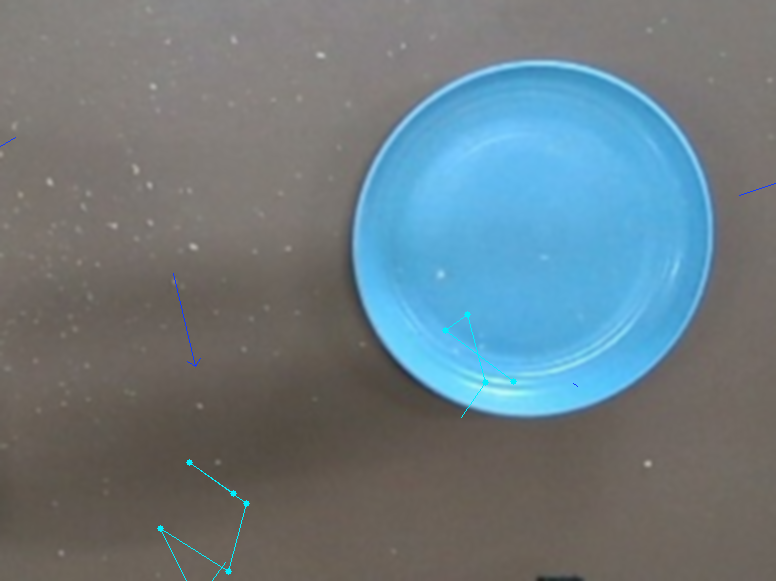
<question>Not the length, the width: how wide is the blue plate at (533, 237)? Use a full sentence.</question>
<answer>For the blue plate at (533, 237), the width is 0.199 m.</answer>
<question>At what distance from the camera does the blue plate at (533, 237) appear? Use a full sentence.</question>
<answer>Along the camera's viewing axis, the blue plate at (533, 237) is 0.553 m out.</answer>
